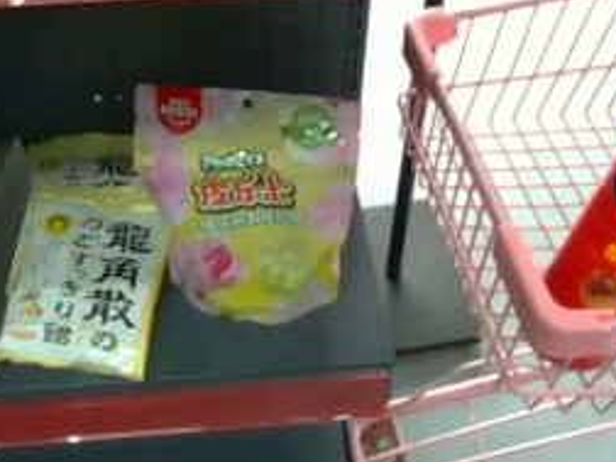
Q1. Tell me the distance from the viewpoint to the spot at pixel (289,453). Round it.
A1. That's 103 cm.

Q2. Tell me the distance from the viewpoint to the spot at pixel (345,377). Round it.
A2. That's 67 cm.

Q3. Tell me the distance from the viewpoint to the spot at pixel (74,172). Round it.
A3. That's 76 cm.

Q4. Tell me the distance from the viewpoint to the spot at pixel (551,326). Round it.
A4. That's 44 cm.

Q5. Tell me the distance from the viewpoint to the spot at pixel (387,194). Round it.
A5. That's 152 cm.

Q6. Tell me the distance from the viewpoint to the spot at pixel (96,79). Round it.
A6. That's 76 cm.

